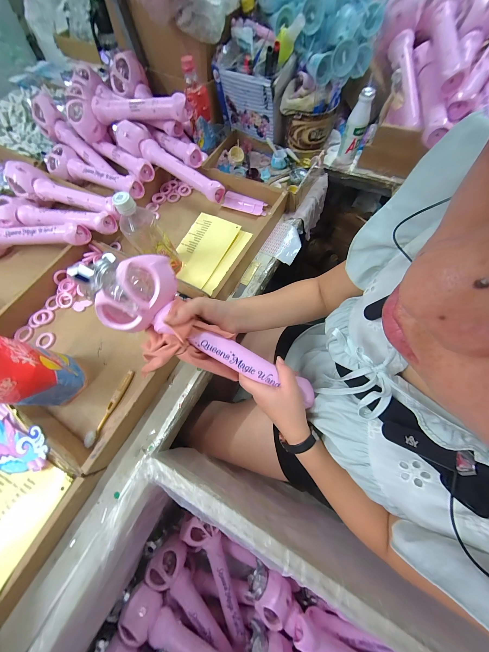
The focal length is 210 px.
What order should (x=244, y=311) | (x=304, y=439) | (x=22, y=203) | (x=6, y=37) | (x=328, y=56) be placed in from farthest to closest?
(x=6, y=37)
(x=22, y=203)
(x=328, y=56)
(x=244, y=311)
(x=304, y=439)

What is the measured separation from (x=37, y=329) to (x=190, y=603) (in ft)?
2.360

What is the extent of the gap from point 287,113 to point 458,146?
54.7 centimetres

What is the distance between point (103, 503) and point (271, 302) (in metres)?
0.433

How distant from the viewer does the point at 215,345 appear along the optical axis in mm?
294

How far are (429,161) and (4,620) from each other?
0.705 metres

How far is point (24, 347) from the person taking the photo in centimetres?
32.4

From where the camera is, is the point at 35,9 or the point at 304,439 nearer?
the point at 304,439

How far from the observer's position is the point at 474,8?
1.595ft

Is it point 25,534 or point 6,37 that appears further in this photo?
point 6,37

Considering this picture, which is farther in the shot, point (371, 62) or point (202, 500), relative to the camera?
point (371, 62)

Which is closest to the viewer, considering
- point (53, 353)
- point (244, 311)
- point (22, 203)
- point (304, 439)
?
point (304, 439)

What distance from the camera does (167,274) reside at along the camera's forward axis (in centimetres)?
27.9

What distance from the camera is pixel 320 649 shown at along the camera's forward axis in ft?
1.367

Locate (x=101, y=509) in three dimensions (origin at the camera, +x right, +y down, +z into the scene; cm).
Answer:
(-23.2, 29.8, 33.5)

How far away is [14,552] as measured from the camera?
0.278m

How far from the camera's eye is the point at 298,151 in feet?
1.933

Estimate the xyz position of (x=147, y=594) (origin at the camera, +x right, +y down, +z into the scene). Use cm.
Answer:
(-22.0, 61.0, 47.0)

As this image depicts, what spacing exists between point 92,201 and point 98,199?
2.0 centimetres

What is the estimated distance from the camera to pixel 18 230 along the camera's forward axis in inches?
18.67

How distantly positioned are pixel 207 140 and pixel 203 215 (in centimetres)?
23.3

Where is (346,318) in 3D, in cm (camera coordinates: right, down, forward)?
(14.1, -1.0, 28.4)

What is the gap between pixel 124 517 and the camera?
302mm
